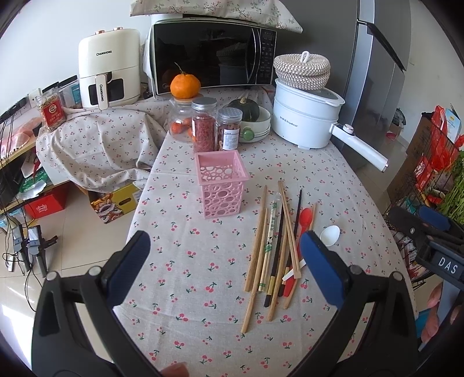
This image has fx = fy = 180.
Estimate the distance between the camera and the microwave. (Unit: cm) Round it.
48 cm
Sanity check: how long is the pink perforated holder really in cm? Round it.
12 cm
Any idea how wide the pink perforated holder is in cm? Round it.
7 cm
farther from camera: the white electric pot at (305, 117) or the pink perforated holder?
the white electric pot
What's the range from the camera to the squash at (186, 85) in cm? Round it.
40 cm
